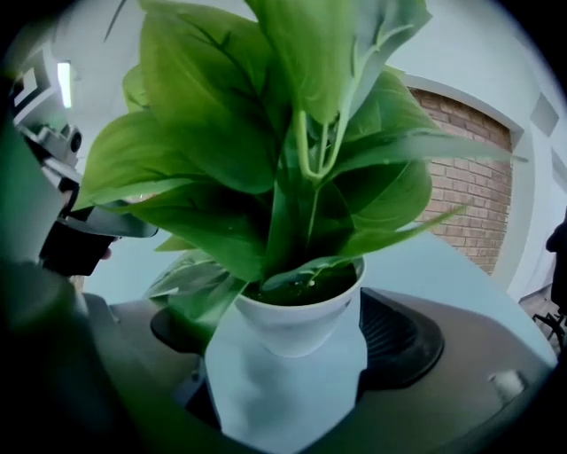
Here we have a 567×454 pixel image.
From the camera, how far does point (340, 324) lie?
12.0cm

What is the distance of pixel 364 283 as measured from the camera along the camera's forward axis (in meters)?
0.18

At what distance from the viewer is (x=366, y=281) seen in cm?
18.1

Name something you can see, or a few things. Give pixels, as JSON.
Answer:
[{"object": "small white pot", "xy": [298, 319]}]
